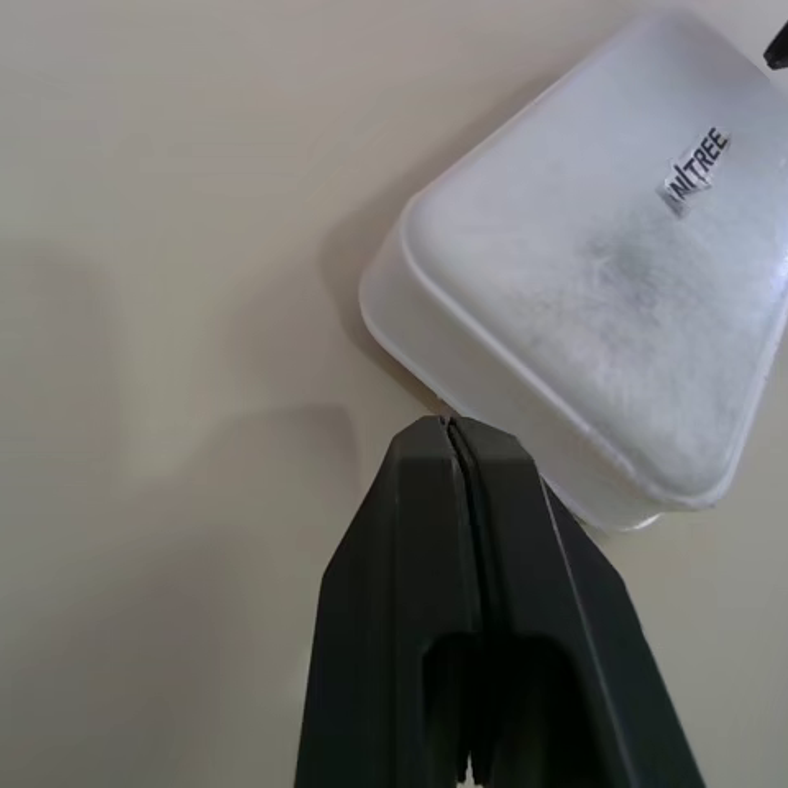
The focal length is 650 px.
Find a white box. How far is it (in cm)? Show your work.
Pixel: (590, 283)
Edge pixels: (491, 138), (766, 378)
Apparent span = √((766 - 491)² + (378 - 138)²) = 365 px
True span ≈ 7.7 cm
Distance = focal length · true span / apparent span = 650 · 7.7 / 365 = 13.7 cm
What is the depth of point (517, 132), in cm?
13.8
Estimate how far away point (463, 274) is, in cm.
11.6
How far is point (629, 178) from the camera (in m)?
0.146
